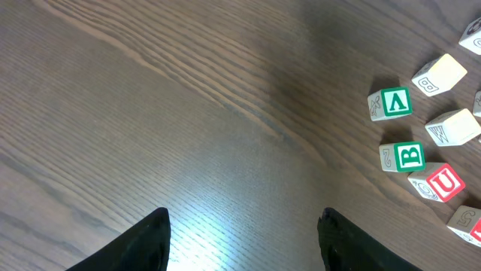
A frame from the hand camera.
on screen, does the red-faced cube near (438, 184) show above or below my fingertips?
above

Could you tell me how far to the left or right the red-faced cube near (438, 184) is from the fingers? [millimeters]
right by 204 millimeters

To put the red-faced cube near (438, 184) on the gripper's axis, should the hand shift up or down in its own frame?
down

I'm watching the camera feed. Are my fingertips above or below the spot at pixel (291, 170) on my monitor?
below

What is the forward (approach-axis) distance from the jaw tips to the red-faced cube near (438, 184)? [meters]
~0.133 meters

